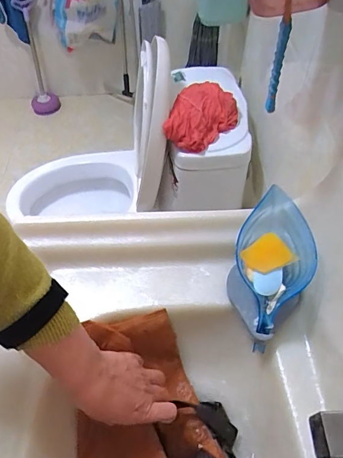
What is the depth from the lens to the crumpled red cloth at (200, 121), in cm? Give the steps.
Opposite edges: (165, 120), (237, 120)
Physical size parallel to the image plane ≈ 16.5 cm
Size in pixels = 237 − 165 = 72 px
Focal length ≈ 390 px
Depth = focal length × physical size ÷ size in pixels = 390 × 16.5 ÷ 72 = 89.4 cm
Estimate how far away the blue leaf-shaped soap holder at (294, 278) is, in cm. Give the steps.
Opposite edges: (275, 185), (258, 351)
Physical size parallel to the image plane ≈ 20.7 cm
Size in pixels = √((275 − 258)² + (351 − 185)²) = 167 px
Depth = focal length × physical size ÷ size in pixels = 390 × 20.7 ÷ 167 = 48.3 cm
